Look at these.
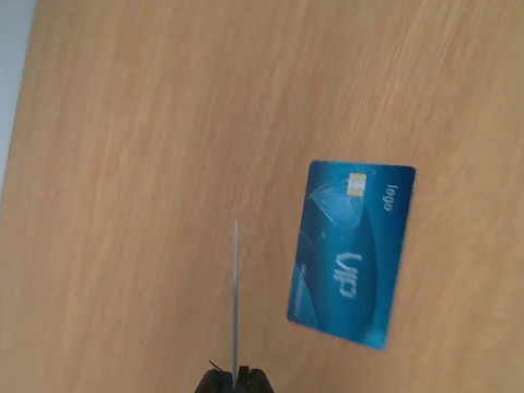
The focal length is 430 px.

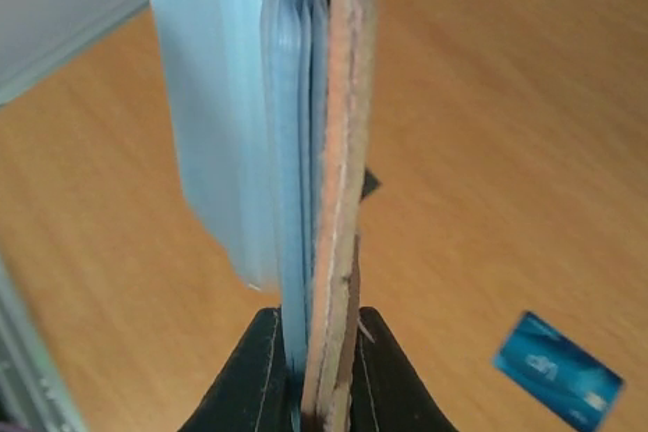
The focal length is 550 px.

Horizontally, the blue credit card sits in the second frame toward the right.
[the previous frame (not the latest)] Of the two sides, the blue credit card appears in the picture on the right.
